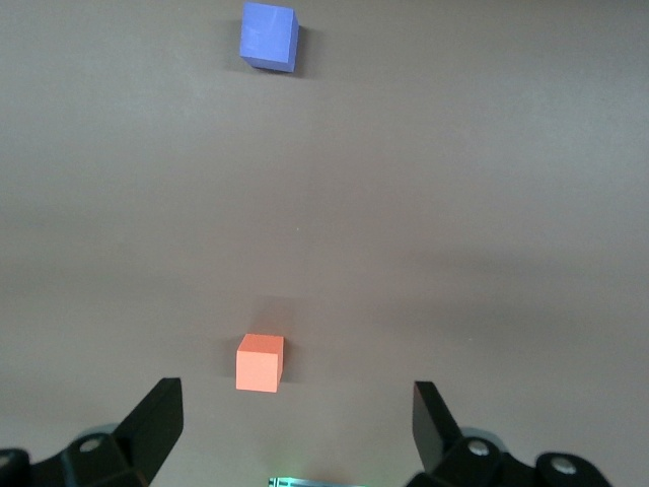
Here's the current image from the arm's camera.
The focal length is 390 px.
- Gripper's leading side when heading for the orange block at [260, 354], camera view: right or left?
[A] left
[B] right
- A
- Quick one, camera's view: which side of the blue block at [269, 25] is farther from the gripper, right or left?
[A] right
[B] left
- B
